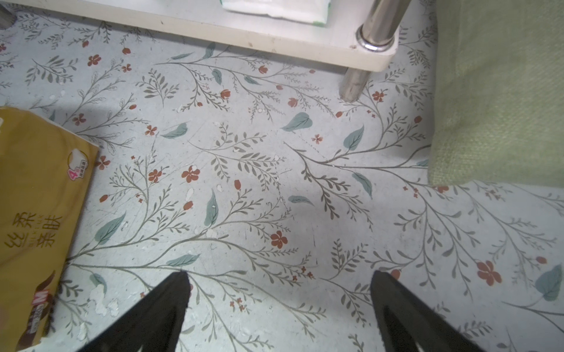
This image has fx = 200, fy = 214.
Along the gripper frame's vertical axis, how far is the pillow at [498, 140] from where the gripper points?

up by 5.3 centimetres

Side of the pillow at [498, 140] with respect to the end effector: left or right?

right

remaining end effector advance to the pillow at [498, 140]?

4.9 centimetres

